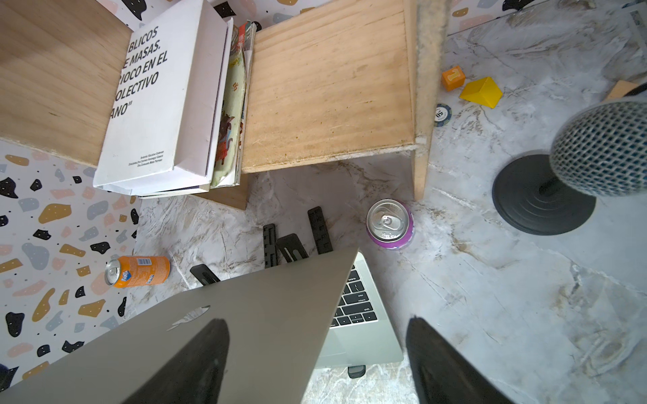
Looking at this photo, what's the depth of the black stand seen at (290,245)? Round it. Write numbers in words.
=> Eleven inches
At what distance from the camera does the orange can seen at (139,271) appear? Round it. Write numbers in words.
=> Twenty inches
